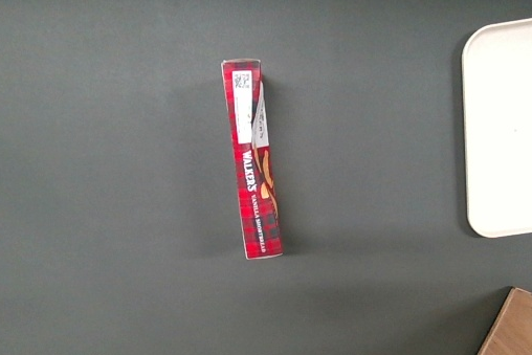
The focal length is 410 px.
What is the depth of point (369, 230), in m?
0.55
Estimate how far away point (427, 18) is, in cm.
48.9
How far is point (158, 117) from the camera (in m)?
0.52
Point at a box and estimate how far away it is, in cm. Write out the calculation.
Location: (242, 79)
Edges: (240, 58), (264, 257)
Size in the image = √((264 - 240)² + (257 - 58)²) = 200 px
Real size ≈ 20.9 cm
Depth = focal length × real size / size in the image = 410 × 20.9 / 200 = 42.8 cm
